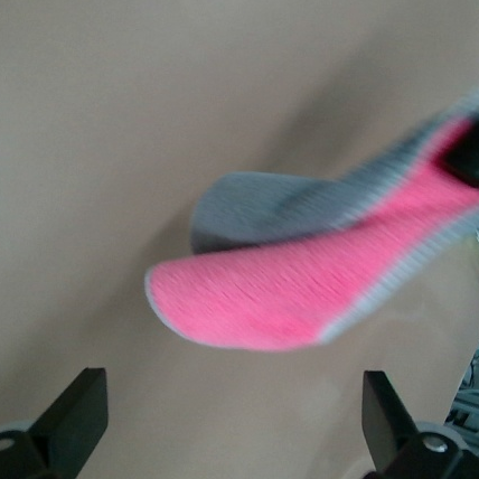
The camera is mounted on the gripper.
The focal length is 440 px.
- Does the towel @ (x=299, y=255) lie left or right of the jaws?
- Right.
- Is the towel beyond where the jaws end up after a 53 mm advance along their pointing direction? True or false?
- True.
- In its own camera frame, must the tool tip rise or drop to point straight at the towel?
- Up.
